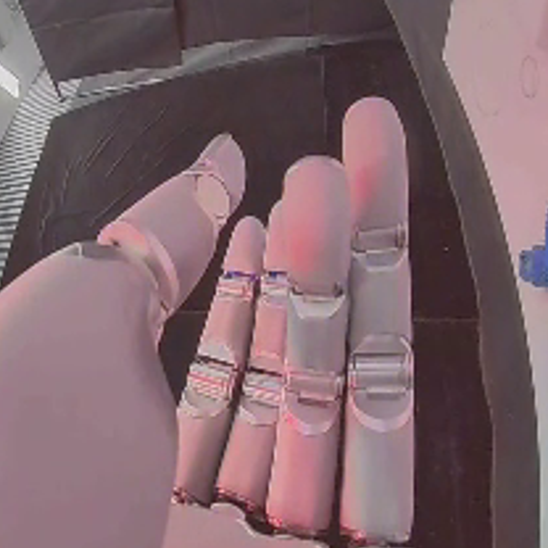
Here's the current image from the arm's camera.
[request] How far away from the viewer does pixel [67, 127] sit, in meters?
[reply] 1.304 meters
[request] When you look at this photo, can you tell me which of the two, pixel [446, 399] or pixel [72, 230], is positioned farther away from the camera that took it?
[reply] Pixel [72, 230]
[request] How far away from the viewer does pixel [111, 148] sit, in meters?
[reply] 1.170 meters
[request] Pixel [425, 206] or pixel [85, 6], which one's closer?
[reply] Pixel [425, 206]
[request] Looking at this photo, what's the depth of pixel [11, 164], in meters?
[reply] 1.286 meters
